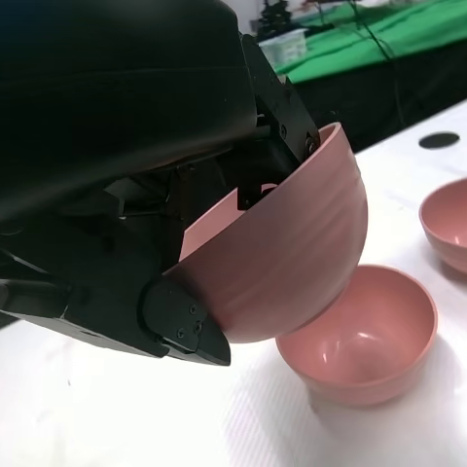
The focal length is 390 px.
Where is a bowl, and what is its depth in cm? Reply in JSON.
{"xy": [359, 355], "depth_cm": 31.8}
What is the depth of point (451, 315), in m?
0.331
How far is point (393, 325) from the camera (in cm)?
31.9
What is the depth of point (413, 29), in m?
0.886
